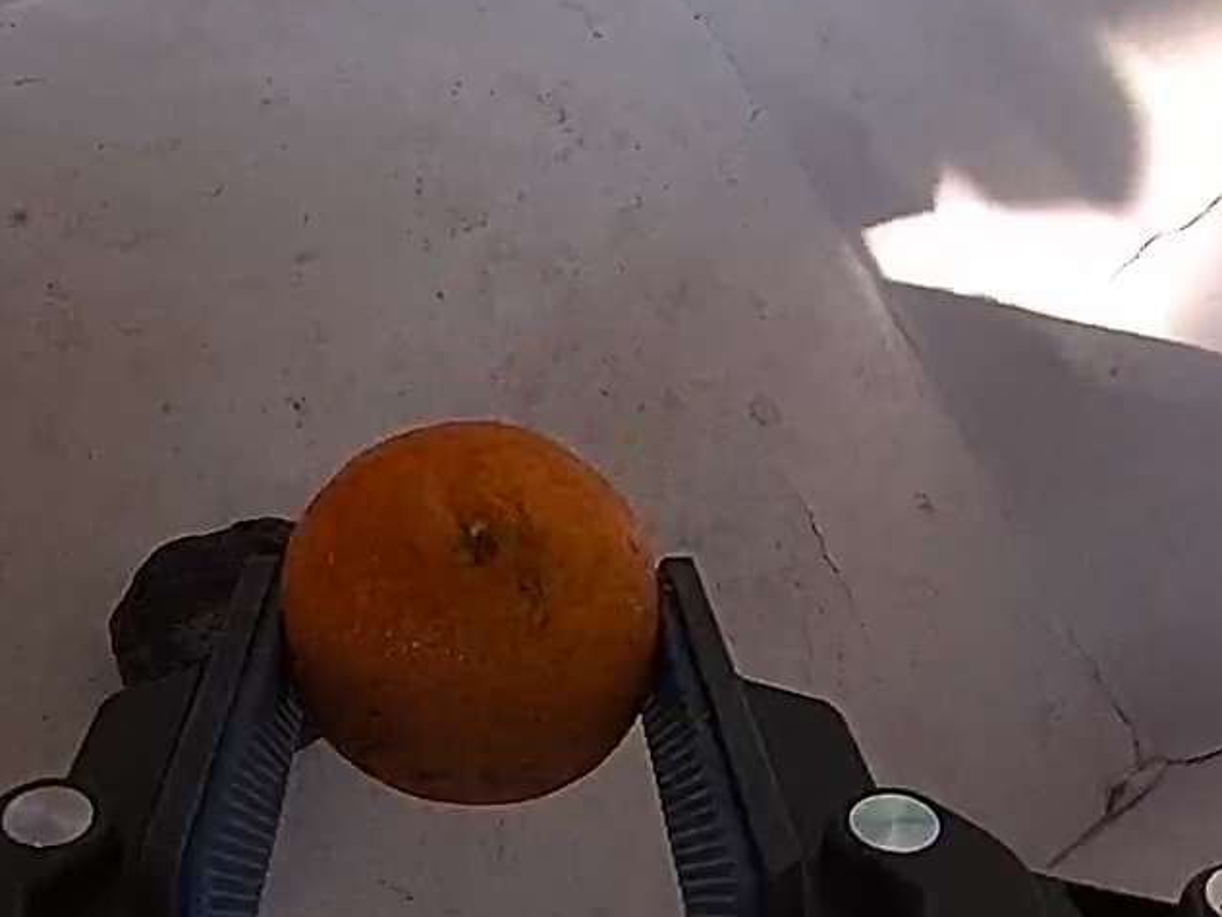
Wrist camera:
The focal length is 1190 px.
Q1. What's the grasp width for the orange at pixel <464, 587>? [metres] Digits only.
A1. 0.034

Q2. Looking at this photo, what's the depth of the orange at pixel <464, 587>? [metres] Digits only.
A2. 0.099

